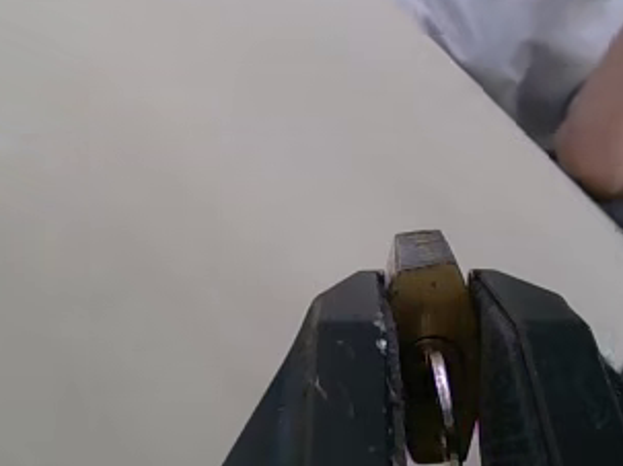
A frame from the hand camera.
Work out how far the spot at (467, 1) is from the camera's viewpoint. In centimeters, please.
Depth: 81.2 centimeters.

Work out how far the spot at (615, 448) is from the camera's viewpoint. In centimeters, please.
Depth: 6.5 centimeters.

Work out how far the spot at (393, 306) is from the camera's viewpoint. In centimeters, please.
Depth: 9.0 centimeters.

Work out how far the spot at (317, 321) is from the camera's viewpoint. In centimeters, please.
Depth: 8.1 centimeters.

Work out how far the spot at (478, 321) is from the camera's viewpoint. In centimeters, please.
Depth: 9.0 centimeters.

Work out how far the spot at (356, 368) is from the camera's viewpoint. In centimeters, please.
Depth: 7.2 centimeters.

